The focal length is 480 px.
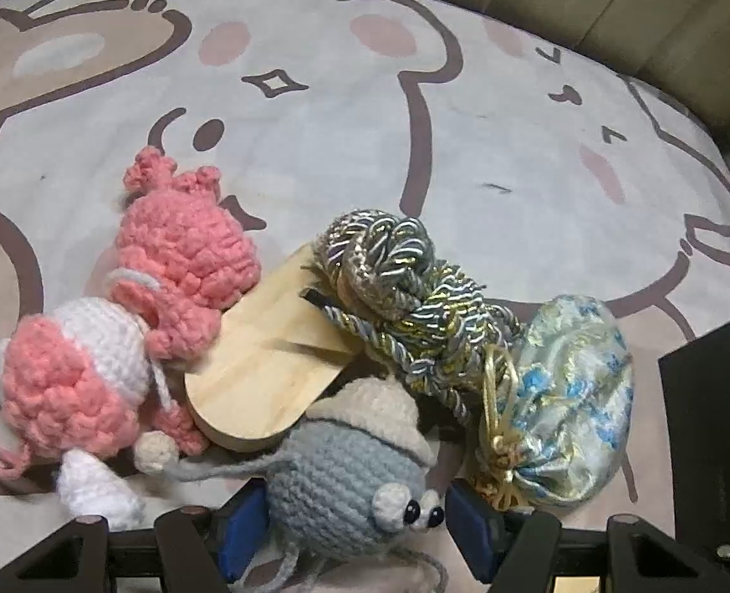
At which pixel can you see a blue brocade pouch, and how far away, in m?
(557,411), 0.154 m

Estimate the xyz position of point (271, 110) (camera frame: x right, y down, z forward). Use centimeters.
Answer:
(-4.9, -10.2, 24.2)

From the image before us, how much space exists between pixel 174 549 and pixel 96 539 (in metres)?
0.02

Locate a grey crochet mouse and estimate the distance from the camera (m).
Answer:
(348, 487), 0.124 m

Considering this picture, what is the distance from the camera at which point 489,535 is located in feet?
0.32

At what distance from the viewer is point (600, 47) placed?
360 mm

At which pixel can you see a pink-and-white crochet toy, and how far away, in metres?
(123,360), 0.136 metres

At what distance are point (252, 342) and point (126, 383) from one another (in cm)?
4.5

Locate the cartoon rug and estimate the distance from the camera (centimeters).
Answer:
[488, 135], 27.4 centimeters

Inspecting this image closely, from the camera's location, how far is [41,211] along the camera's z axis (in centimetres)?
19.1

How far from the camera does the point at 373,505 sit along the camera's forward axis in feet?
0.40

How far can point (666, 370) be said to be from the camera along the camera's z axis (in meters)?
0.23

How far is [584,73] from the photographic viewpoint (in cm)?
34.2

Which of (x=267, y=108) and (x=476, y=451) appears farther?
(x=267, y=108)

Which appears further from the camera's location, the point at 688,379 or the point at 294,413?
the point at 688,379

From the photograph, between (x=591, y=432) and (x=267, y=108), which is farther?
(x=267, y=108)

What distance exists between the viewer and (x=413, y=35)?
0.982 feet

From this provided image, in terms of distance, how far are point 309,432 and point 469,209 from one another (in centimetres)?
15.4

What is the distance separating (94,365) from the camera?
12.7 centimetres

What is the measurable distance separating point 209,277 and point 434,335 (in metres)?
0.08

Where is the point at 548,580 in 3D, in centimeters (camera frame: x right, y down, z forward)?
(3.2, 4.7, 6.6)

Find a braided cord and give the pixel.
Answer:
(404, 288)
